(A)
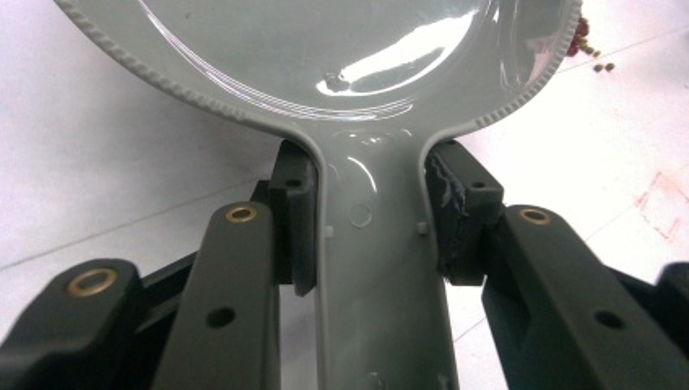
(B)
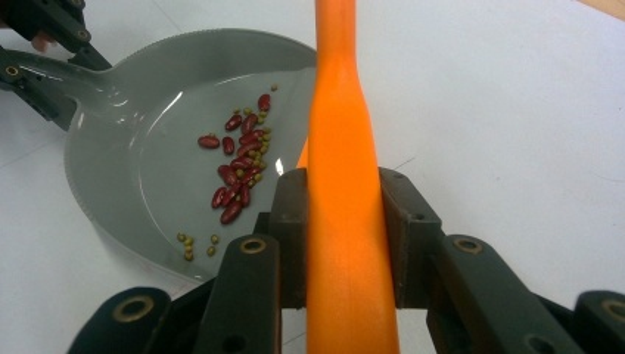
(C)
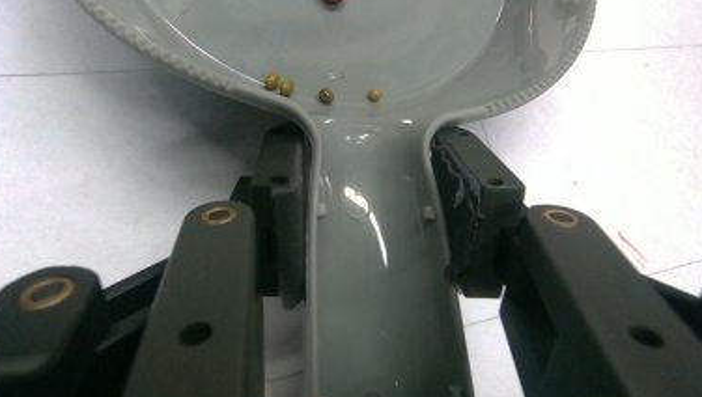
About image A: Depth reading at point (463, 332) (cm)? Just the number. 14.1
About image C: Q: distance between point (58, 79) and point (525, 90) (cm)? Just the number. 12.6
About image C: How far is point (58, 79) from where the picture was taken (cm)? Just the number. 11.1
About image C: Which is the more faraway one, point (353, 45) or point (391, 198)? point (353, 45)
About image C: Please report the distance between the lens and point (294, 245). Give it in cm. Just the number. 7.5
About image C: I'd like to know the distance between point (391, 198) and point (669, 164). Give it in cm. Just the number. 13.5
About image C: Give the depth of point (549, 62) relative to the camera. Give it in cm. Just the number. 10.5
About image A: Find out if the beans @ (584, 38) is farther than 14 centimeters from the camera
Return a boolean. true
